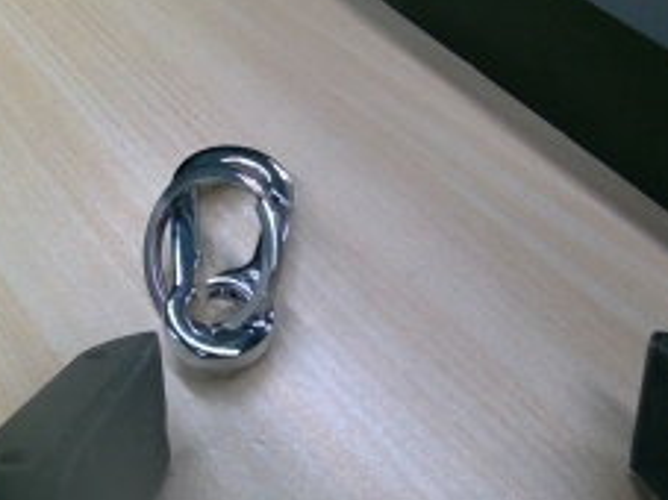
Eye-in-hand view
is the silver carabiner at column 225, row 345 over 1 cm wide Yes
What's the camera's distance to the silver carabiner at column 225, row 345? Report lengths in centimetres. 10.6 cm
